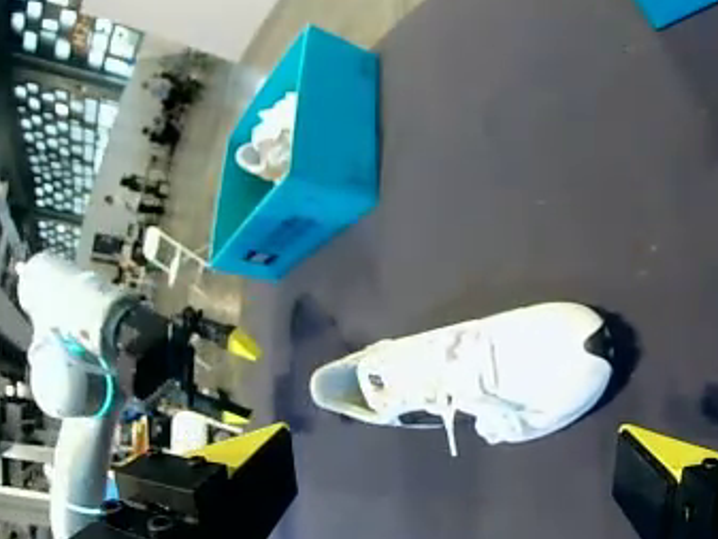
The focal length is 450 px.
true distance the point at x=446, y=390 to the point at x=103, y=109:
845.9 cm
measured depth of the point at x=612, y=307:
30.6 cm
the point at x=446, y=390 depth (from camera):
32.5 cm
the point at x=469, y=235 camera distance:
45.5 cm
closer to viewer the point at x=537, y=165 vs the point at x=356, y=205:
The point at x=537, y=165
